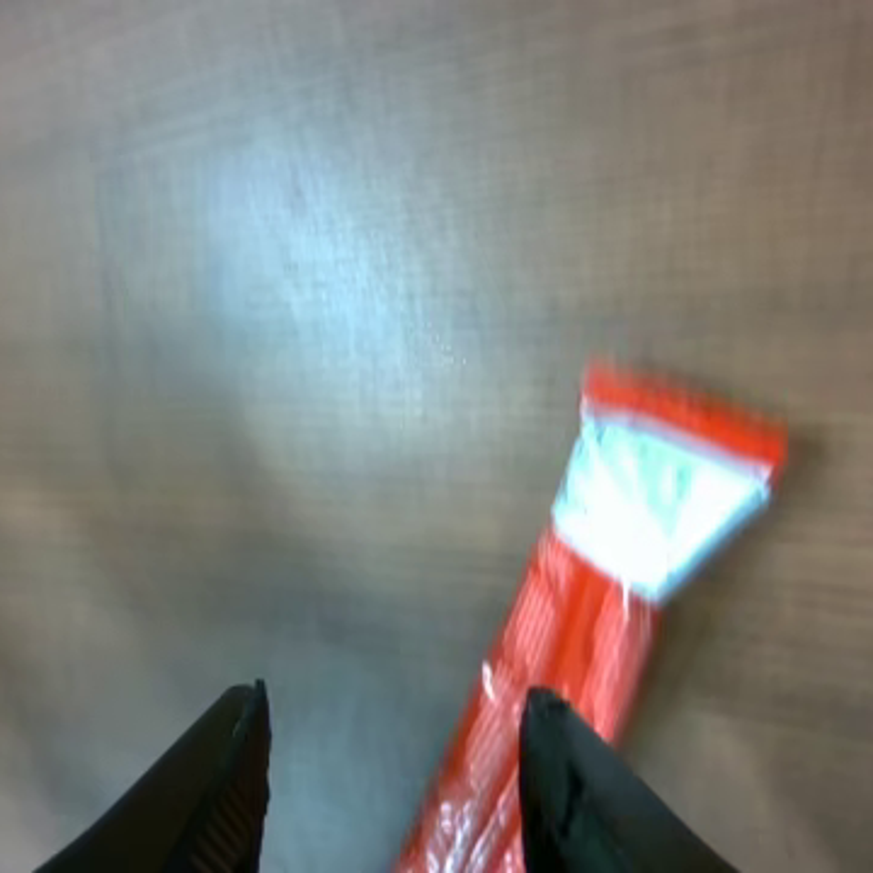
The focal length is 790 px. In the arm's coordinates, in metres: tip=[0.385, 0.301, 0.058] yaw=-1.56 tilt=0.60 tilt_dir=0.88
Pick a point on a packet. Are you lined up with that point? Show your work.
Packet: pixel (624, 583)
Where the gripper would land, going straight down: (539, 606)
Error right in the image: about 0.015 m
Error up in the image: about 0.006 m
Image right, in the arm's axes = (cos(yaw), sin(yaw)) = (cos(-1.56), sin(-1.56)) = (0.011, -1.000)
Image up, in the arm's axes = (-sin(yaw), cos(yaw)) = (1.000, 0.011)
Move = error right * image right + error up * image up = 0.015 * (0.011, -1.000) + 0.006 * (1.000, 0.011) = (0.006, -0.015) m
New position = tip + move = (0.385, 0.301) + (0.006, -0.015) = (0.391, 0.286) m
Distance to move = sqrt(0.006^2 + (-0.015)^2) = 0.016 m
Lined up (within 0.02 m)? 0.016 < 0.02, so yes
